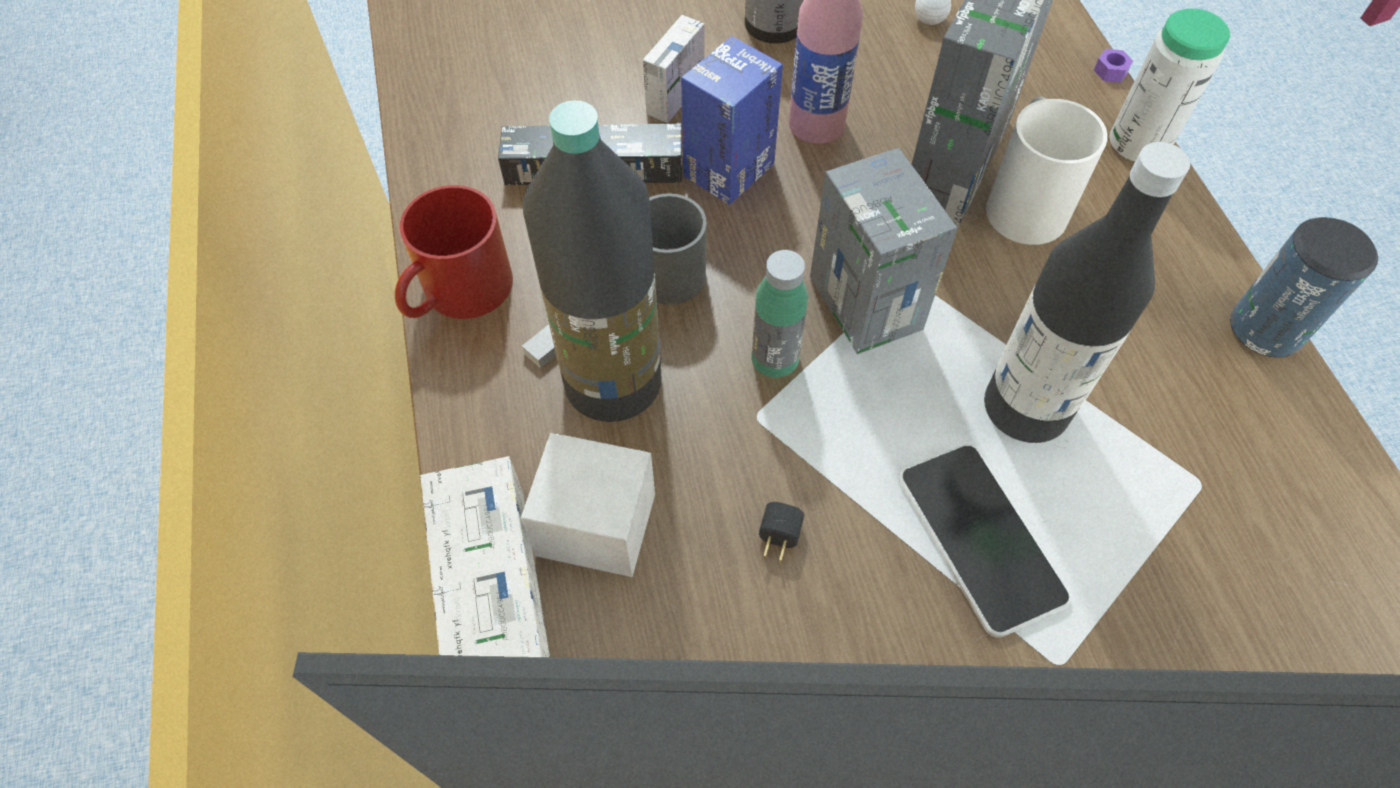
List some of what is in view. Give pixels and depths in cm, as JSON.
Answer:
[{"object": "mug", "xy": [453, 233], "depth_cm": 93.5}]

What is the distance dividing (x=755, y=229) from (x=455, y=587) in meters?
0.46

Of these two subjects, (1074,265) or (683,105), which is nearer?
(1074,265)

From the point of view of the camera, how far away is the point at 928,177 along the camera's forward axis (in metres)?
0.94

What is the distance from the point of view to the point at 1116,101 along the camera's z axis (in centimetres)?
106.3

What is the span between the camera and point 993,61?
80.4 centimetres

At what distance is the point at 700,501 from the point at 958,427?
0.23 metres

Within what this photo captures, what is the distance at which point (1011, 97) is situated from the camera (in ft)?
3.03

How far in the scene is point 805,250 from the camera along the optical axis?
37.76 inches

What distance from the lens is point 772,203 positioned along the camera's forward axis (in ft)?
3.25

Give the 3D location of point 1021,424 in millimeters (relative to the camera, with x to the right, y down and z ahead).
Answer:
(270, 26, 829)

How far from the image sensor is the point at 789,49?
3.630ft

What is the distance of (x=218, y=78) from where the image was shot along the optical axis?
86.4 centimetres

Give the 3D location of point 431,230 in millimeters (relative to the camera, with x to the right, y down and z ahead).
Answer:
(-249, -152, 915)

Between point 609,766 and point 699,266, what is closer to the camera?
point 609,766

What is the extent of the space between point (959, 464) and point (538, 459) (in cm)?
35.6

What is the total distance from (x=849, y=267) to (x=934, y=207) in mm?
87

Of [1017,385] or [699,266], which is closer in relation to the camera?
[1017,385]
